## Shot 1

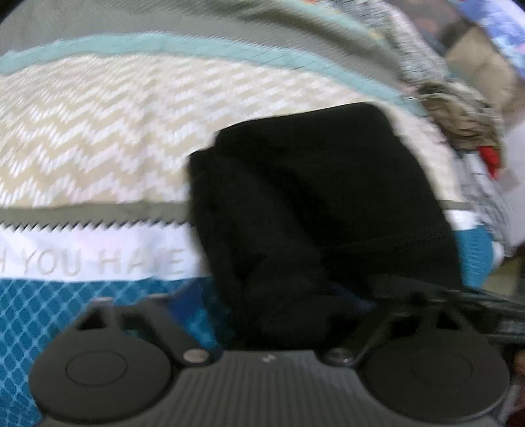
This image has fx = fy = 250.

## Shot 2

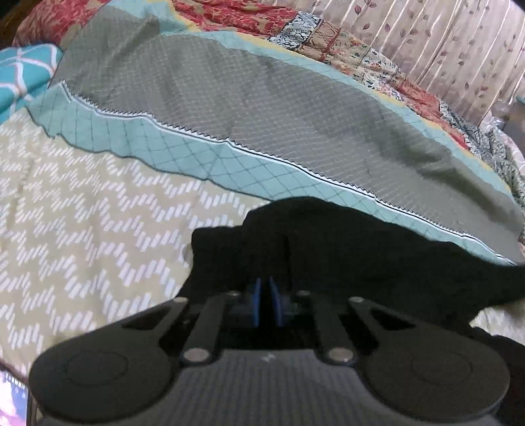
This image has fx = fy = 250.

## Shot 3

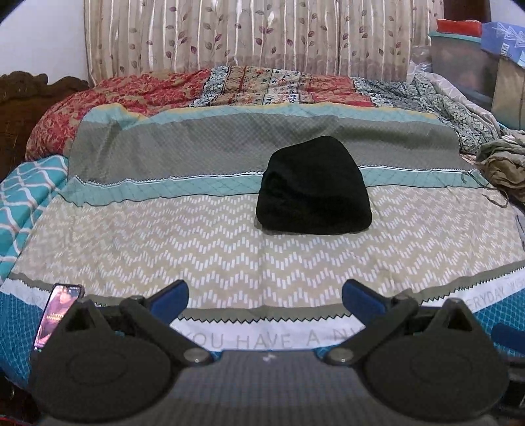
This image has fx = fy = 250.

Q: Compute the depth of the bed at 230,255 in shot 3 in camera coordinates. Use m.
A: I'd say 0.375m.
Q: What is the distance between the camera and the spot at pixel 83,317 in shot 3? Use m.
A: It's roughly 0.075m from the lens.
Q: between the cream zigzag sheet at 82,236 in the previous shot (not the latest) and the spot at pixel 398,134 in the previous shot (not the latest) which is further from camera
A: The spot at pixel 398,134 in the previous shot (not the latest) is further.
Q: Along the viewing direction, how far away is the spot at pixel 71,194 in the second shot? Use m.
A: Its depth is about 0.204m.
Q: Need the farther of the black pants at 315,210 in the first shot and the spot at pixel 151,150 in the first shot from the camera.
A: the spot at pixel 151,150 in the first shot
